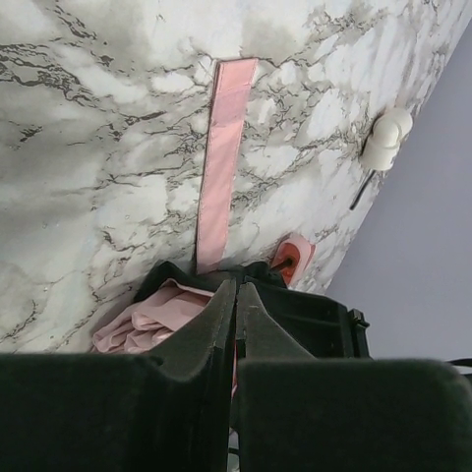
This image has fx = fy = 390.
Compute the lateral displacement of the pink strap at pixel x=235, y=74 from the center of the fingertips.
Left by 0.3 centimetres
Looking down the gripper's axis, how far ahead of the tips is the pink strap at pixel x=235, y=74?
A: 10.6 centimetres
B: 15.9 centimetres
A: 10.6 centimetres
